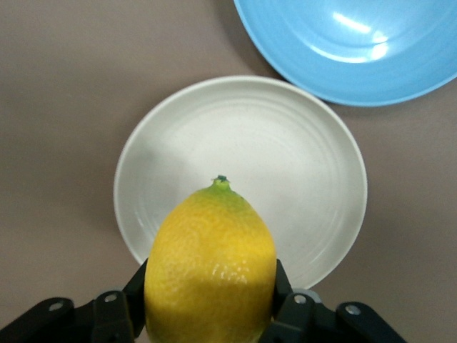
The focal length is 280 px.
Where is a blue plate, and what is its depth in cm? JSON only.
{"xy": [355, 53], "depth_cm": 19.1}
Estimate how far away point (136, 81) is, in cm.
20.5
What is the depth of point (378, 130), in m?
0.217
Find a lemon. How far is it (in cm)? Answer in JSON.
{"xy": [210, 275], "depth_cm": 10.7}
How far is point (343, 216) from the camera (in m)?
0.222
